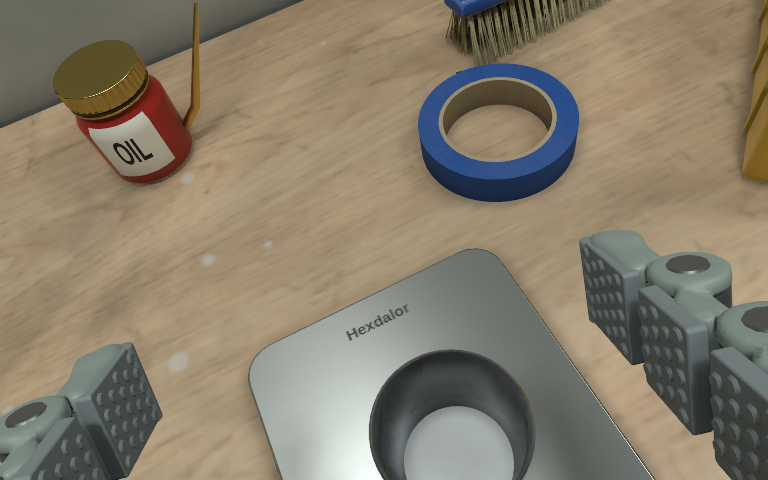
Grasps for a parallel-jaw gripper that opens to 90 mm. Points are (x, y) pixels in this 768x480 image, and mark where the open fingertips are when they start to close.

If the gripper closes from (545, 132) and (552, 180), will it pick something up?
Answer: No

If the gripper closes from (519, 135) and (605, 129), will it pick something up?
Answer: Yes

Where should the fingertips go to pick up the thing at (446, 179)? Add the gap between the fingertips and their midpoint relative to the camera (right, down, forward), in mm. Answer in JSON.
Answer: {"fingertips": [[531, 135], [592, 132]], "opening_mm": 42, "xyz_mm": [128, -76, 435]}

